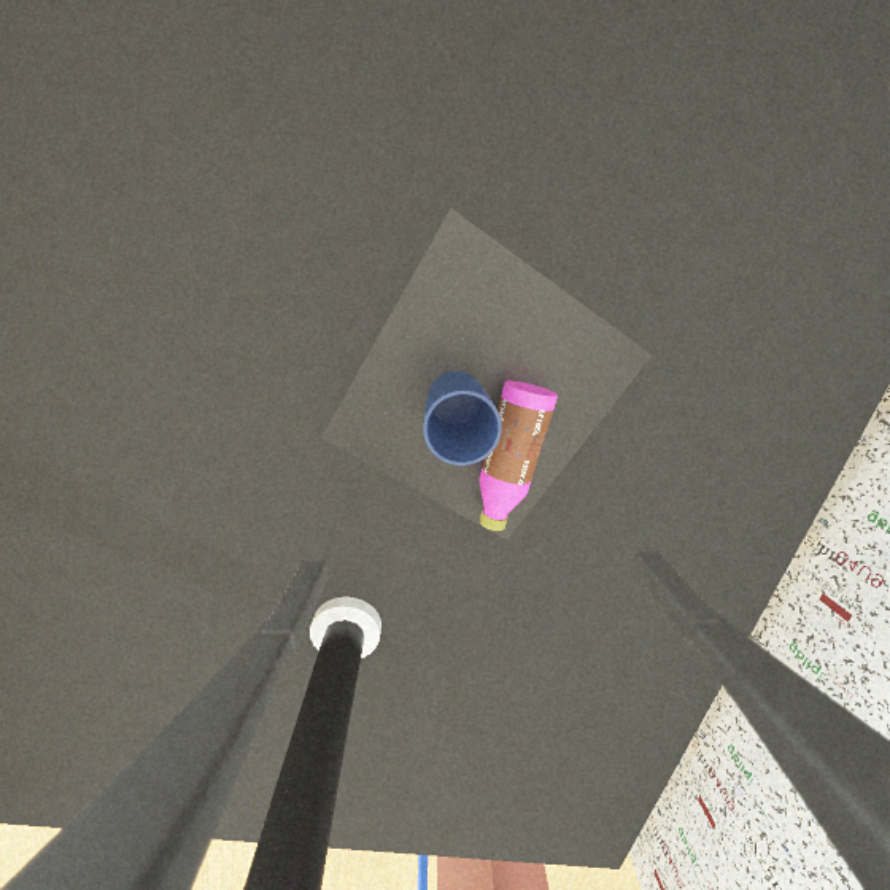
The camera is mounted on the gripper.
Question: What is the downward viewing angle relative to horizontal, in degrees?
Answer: 70 deg

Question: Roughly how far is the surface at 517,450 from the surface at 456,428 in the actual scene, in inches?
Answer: 2.8 inches

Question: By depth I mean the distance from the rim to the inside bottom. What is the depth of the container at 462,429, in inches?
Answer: 4.1 inches

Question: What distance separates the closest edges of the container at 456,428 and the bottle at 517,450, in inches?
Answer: 0.4 inches

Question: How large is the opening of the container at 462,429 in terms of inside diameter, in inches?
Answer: 2.4 inches

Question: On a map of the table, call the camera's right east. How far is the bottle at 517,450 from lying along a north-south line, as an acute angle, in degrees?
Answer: 17 deg

